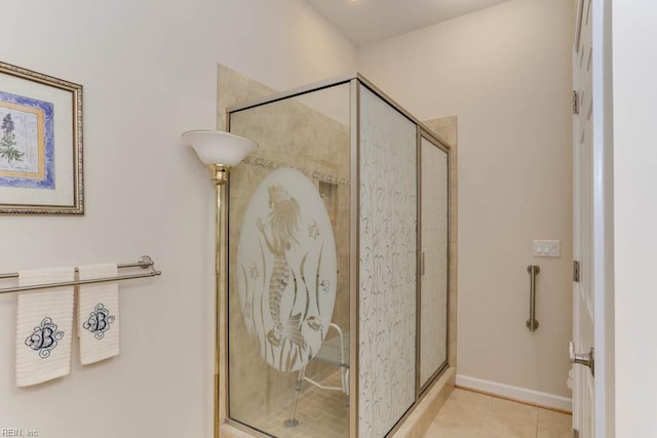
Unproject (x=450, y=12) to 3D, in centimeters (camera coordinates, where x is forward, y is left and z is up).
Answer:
(267, -95, 162)

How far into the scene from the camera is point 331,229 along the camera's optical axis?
5.15ft

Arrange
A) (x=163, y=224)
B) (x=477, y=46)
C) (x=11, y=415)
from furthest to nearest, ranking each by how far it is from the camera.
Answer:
(x=477, y=46) > (x=163, y=224) > (x=11, y=415)

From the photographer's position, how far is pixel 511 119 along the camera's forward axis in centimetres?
251

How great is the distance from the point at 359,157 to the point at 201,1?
1.18 m

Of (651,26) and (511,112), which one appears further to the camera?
(511,112)

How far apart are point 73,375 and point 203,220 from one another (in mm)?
825

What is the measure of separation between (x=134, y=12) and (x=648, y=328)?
1987mm

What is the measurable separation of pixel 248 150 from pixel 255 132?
18cm

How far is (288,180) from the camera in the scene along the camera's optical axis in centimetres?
170

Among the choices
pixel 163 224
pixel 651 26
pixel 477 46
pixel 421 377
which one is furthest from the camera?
pixel 477 46

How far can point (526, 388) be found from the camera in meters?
2.46

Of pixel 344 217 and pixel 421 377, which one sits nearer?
pixel 344 217

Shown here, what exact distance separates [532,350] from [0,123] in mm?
3135

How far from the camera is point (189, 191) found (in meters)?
1.69

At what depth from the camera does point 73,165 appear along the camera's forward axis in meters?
1.29

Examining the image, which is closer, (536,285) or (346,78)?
(346,78)

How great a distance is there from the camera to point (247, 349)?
1.83m

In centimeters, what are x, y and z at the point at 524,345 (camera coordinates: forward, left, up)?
(247, -142, -92)

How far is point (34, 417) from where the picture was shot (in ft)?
3.92

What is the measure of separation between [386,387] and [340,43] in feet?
8.79

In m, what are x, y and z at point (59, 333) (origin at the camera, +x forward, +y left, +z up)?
(1.22, 0.96, -0.41)

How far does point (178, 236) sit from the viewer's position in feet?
5.40
